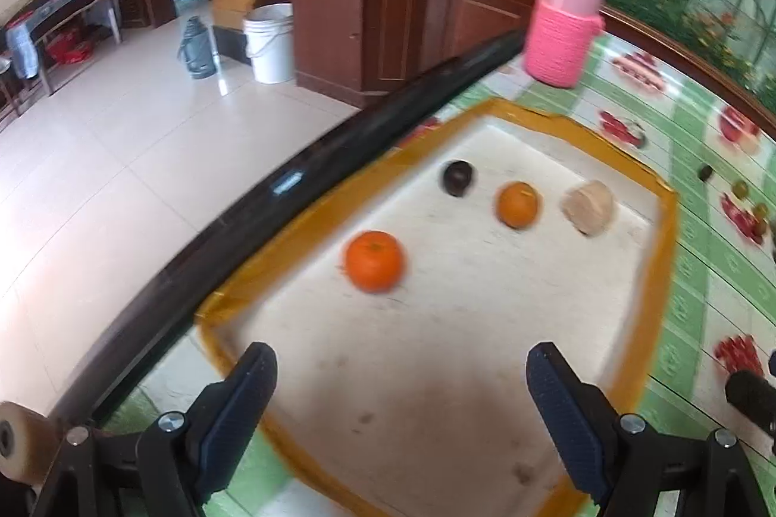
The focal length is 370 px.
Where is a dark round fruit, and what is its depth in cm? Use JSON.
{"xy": [457, 178], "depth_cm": 24.8}
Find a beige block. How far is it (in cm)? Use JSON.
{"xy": [588, 207], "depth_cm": 23.0}
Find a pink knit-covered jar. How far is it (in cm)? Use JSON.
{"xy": [567, 28], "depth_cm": 31.6}
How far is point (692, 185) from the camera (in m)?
0.31
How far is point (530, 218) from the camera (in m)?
0.23
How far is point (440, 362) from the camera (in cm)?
18.8
